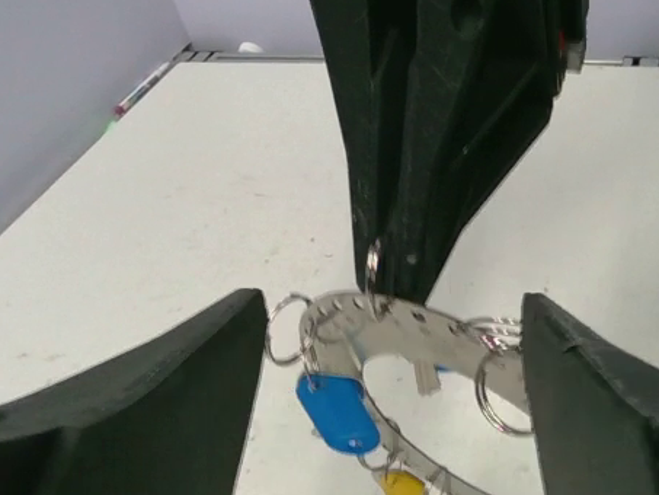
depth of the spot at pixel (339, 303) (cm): 18
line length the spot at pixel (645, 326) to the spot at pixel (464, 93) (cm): 36
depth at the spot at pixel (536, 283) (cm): 49
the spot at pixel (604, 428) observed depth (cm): 8
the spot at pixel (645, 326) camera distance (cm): 43
